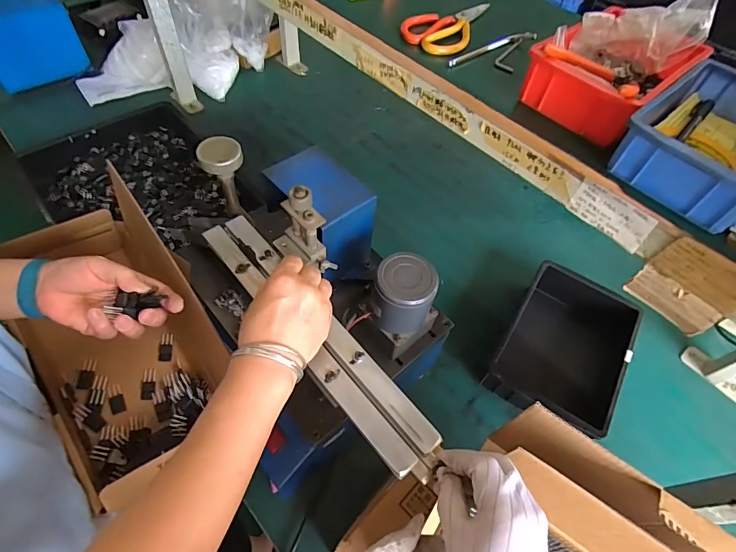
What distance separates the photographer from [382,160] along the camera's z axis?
1.114 meters

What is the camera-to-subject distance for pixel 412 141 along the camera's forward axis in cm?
118.7

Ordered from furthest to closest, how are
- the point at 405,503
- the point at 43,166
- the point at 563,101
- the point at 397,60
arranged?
the point at 43,166
the point at 397,60
the point at 405,503
the point at 563,101

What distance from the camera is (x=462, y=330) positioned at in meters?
0.831

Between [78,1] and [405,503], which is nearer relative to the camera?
[405,503]

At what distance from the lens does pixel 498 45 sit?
0.568m

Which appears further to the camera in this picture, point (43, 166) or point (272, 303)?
point (43, 166)

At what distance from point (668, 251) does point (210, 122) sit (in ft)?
3.649

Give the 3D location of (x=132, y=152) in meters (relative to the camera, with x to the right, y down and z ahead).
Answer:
(-0.587, -0.307, 1.030)

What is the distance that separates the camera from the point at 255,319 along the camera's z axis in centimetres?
36.5

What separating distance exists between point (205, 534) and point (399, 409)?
0.196 m

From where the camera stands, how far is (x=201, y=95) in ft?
3.992

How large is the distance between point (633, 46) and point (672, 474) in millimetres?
651

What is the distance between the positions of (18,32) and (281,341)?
1.359m

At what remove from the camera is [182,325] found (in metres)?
0.591

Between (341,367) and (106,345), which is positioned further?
(106,345)

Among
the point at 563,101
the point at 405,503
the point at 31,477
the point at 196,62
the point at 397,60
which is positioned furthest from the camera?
the point at 196,62

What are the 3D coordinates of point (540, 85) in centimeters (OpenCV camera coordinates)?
(19.5, -21.6, 46.7)

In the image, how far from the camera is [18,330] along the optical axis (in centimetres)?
50.2

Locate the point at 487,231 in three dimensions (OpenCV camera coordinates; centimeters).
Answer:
(29.5, -11.1, 102.0)

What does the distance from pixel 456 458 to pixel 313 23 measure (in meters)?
0.644

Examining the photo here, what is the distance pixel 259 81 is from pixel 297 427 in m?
1.167

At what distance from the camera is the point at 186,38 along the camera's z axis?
1.187 metres
